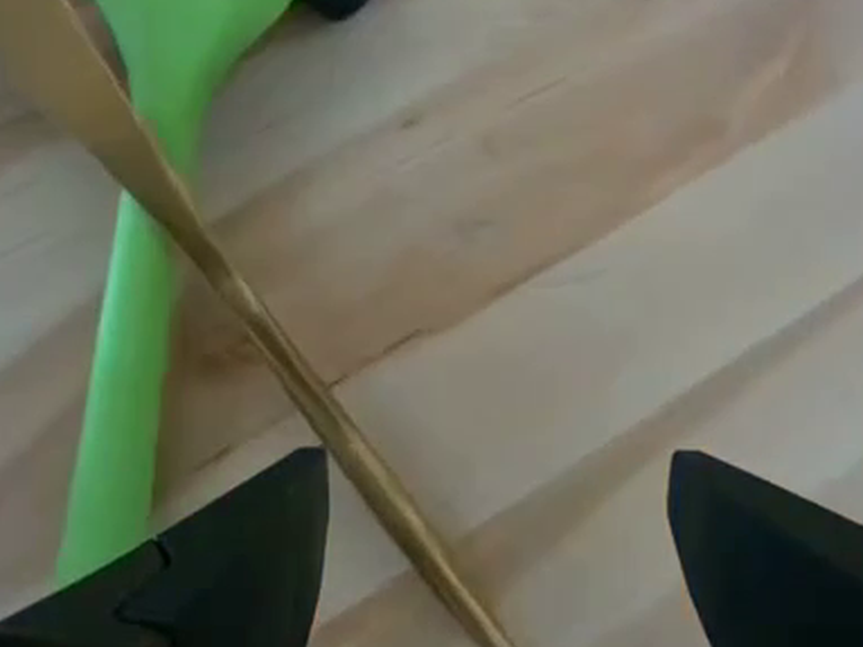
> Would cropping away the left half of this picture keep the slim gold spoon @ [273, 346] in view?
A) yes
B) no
B) no
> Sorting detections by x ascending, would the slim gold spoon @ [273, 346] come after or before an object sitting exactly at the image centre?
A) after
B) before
B) before
